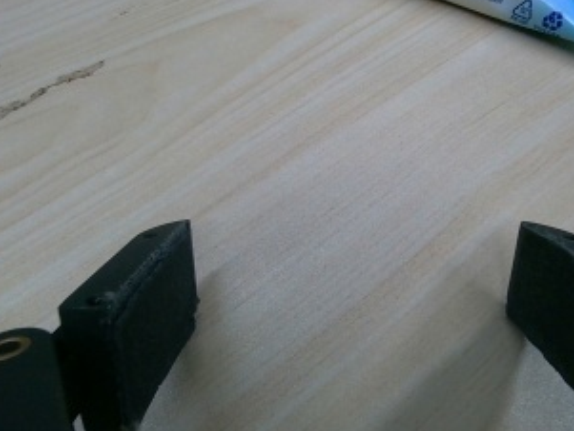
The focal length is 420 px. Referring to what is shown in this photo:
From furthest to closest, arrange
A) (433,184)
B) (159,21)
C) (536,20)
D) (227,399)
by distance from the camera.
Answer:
(159,21)
(536,20)
(433,184)
(227,399)

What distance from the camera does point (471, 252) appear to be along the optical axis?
4.29 inches

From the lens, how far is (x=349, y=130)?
131mm

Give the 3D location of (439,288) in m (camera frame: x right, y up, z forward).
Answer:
(0.040, -0.019, 0.105)

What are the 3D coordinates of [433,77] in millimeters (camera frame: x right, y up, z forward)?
(51, 48, 140)

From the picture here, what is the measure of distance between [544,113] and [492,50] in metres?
0.032

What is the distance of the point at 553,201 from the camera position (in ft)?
0.377

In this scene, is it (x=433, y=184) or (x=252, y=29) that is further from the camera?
(x=252, y=29)

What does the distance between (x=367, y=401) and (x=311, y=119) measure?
0.085 m

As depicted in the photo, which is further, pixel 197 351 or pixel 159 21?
pixel 159 21

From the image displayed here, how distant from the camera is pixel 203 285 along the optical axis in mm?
110

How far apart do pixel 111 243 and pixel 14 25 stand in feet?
0.353

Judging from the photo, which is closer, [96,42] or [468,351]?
[468,351]

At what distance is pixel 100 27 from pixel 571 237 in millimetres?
169

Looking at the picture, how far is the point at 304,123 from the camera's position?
0.438 feet

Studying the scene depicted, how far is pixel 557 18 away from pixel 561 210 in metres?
0.073

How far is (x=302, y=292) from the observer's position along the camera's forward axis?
4.22 inches

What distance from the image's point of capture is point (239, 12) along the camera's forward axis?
6.37 inches

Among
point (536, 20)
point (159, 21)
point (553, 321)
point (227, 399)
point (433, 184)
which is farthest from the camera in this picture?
point (159, 21)

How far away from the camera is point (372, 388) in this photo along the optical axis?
3.74 inches

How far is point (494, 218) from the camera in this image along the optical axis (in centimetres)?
11.3

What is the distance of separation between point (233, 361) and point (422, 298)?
0.050m

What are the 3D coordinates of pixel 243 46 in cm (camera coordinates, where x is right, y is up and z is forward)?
(-1.6, 6.1, 15.2)
